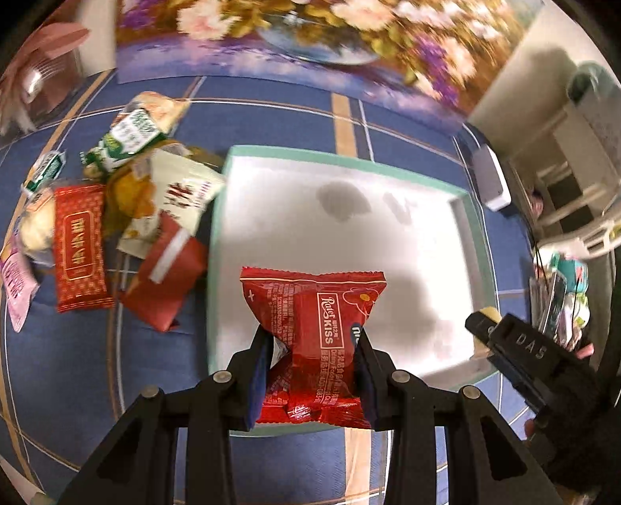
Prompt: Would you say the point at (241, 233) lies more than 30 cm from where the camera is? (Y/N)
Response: N

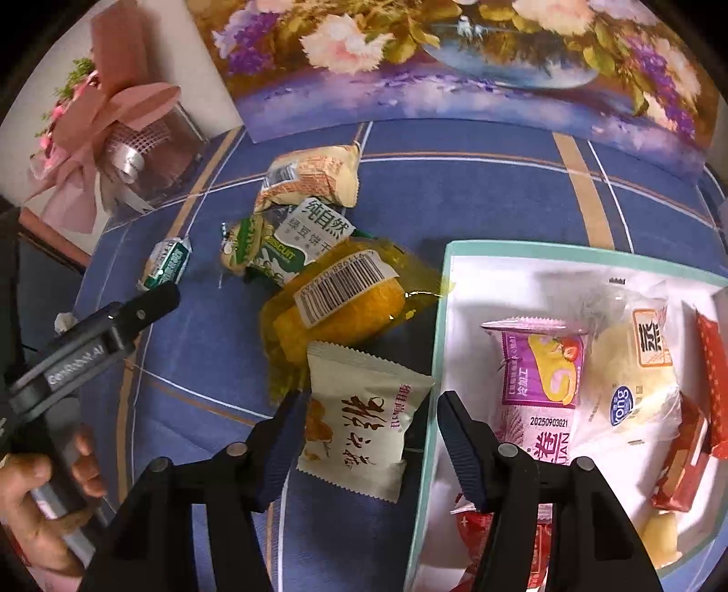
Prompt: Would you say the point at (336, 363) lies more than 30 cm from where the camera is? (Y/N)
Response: N

